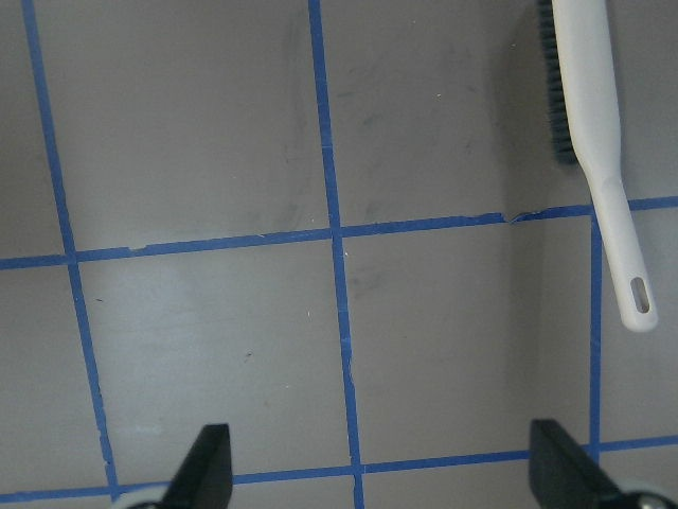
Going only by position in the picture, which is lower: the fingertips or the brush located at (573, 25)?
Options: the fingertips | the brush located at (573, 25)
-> the fingertips
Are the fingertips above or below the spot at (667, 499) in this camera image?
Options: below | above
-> above
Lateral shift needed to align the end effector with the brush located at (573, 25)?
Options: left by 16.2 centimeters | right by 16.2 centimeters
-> right by 16.2 centimeters
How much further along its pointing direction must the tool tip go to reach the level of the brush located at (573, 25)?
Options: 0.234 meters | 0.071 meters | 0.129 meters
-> 0.234 meters
